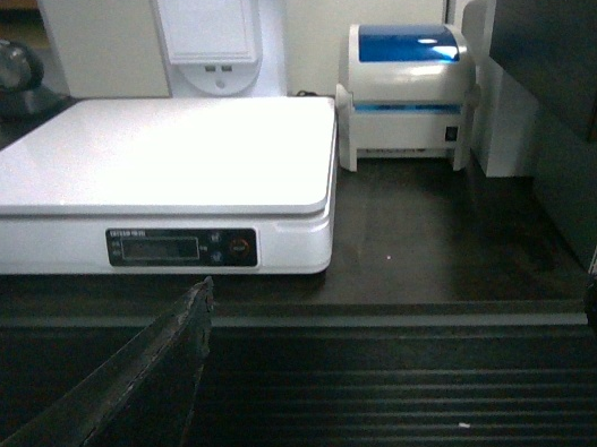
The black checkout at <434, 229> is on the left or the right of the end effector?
right
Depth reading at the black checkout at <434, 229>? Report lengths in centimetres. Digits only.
50.8
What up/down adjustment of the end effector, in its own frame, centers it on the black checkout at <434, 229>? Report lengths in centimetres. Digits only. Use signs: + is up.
-22.2
